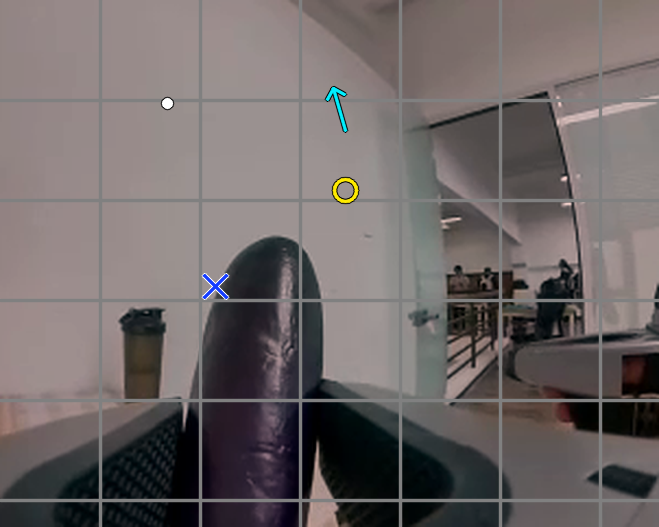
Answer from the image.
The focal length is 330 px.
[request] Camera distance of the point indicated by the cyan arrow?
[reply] 1.553 metres.
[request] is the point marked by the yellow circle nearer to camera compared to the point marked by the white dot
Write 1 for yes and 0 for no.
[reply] 0
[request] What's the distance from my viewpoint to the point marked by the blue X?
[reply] 0.952 metres.
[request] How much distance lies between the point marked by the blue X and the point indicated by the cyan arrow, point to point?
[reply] 1.203 metres.
